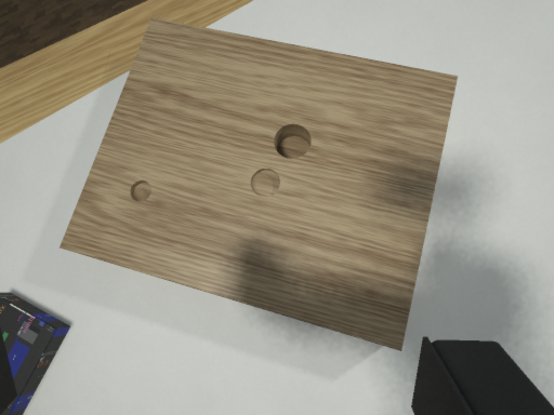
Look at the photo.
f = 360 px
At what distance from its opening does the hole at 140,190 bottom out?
Approx. 5 mm
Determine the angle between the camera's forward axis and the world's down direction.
Approx. 14 deg
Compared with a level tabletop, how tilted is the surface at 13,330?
Approx. 0 deg
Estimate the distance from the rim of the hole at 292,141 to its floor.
Approx. 20 mm
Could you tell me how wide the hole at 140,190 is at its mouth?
Approx. 14 mm
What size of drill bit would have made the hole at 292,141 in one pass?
Approx. 24 mm
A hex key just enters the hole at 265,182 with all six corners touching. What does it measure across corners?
Approx. 19 mm
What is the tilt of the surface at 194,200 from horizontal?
Approx. 0 deg
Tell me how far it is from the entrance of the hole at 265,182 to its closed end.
Approx. 4 mm
